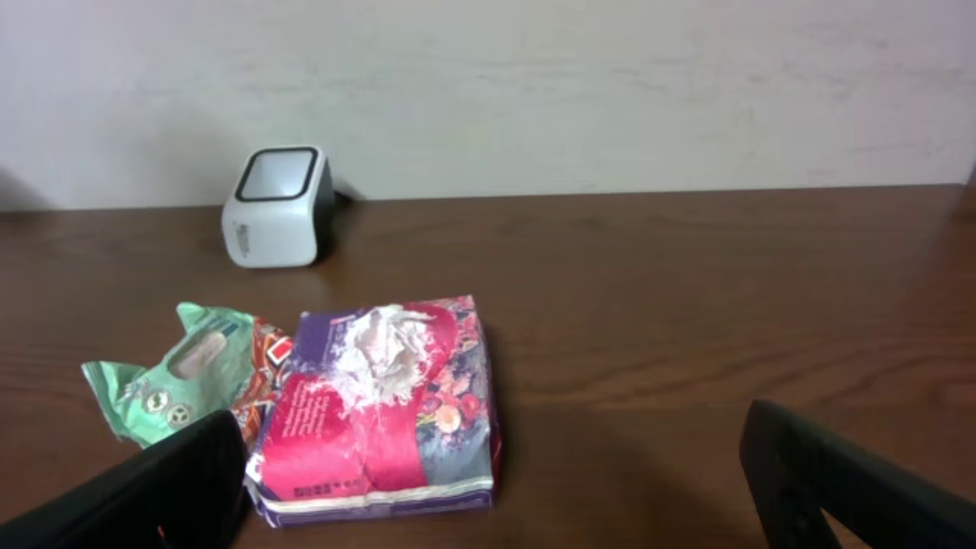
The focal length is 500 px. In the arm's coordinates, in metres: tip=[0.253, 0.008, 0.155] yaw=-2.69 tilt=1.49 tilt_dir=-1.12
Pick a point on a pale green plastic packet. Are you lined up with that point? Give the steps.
Pale green plastic packet: at (154, 398)
Going straight down, the gripper lands: below the picture
Error right in the picture: about -0.198 m
Error up in the picture: about 0.145 m
Picture right, in the arm's axes = (cos(yaw), sin(yaw)) = (cos(-2.69), sin(-2.69)) = (-0.900, -0.436)
Picture up, in the arm's axes = (-sin(yaw), cos(yaw)) = (0.436, -0.900)
Move = error right * picture right + error up * picture up = -0.198 * (-0.900, -0.436) + 0.145 * (0.436, -0.900) = (0.241, -0.044) m
Goal = tip + move = (0.253, 0.008) + (0.241, -0.044) = (0.494, -0.036) m
Length of the move = sqrt(0.241^2 + (-0.044)^2) = 0.245 m
Lined up (within 0.02 m)? 0.245 >= 0.02, so no
